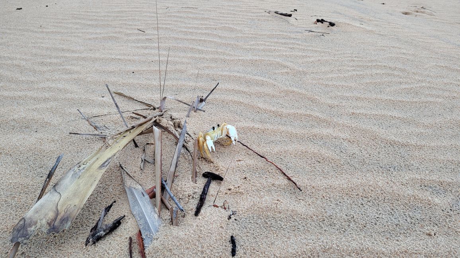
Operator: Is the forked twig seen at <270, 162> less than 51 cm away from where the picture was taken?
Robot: No
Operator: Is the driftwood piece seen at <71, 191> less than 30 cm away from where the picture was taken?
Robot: No
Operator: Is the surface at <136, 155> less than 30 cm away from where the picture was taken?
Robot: No
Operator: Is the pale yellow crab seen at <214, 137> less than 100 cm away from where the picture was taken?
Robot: Yes
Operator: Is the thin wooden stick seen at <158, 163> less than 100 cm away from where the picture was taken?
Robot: Yes
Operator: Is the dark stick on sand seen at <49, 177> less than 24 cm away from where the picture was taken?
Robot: No
